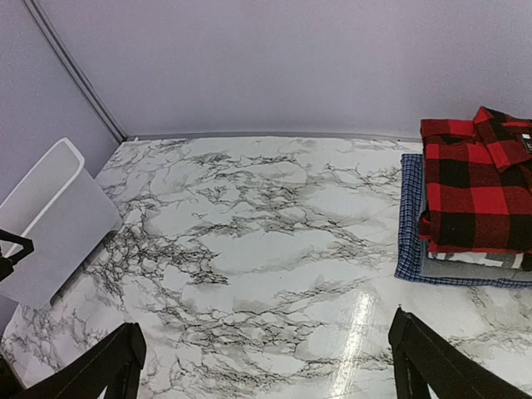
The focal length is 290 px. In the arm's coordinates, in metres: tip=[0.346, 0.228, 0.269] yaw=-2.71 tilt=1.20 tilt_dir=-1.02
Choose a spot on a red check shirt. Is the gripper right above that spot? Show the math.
Red check shirt: at (477, 160)
Spot straight below the gripper: (324, 383)
Offset right in the image ≈ 0.224 m
Offset up in the image ≈ 0.182 m
Image right, in the arm's axes = (cos(yaw), sin(yaw)) = (cos(-2.71), sin(-2.71)) = (-0.908, -0.418)
Image up, in the arm's axes = (-sin(yaw), cos(yaw)) = (0.418, -0.908)
Move = offset right · image right + offset up · image up = 0.224 · (-0.908, -0.418) + 0.182 · (0.418, -0.908) = (-0.127, -0.259) m
Target = tip + move = (0.346, 0.228) + (-0.127, -0.259) = (0.219, -0.031) m
Distance to move = √((-0.127)² + (-0.259)²) = 0.288 m
Lined up (within 0.02 m)? 0.288 ≥ 0.02, so no
